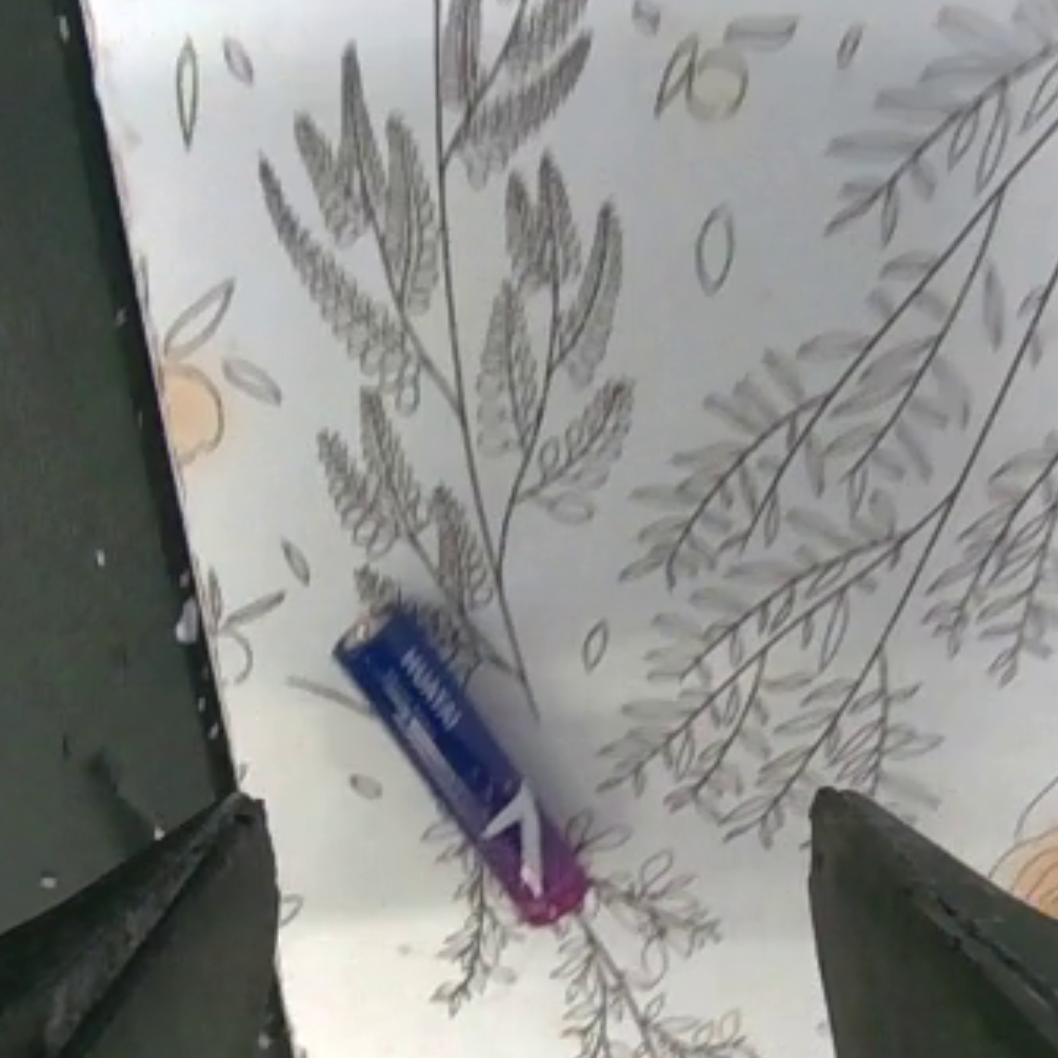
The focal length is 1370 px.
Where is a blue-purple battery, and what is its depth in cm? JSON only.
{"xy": [390, 655], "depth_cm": 16.1}
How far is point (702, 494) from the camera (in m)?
0.157
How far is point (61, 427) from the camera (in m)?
0.151
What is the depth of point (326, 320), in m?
0.147
